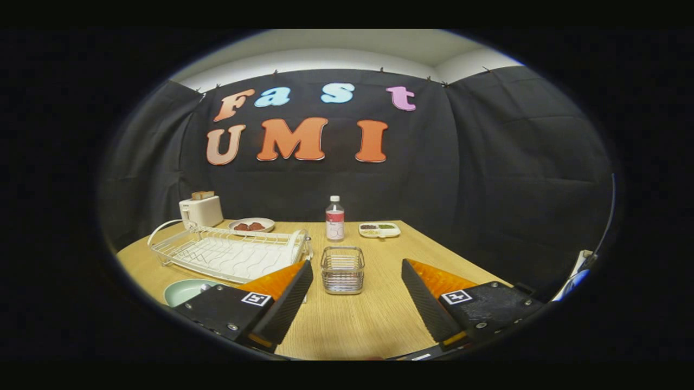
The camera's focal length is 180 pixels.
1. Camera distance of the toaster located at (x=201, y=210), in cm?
53.7 centimetres
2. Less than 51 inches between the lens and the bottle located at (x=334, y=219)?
yes
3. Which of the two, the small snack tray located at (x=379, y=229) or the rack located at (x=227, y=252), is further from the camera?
the small snack tray
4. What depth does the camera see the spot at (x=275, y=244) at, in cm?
50.7 centimetres
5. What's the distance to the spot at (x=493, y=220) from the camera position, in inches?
26.7 inches
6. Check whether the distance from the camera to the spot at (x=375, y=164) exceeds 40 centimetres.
yes
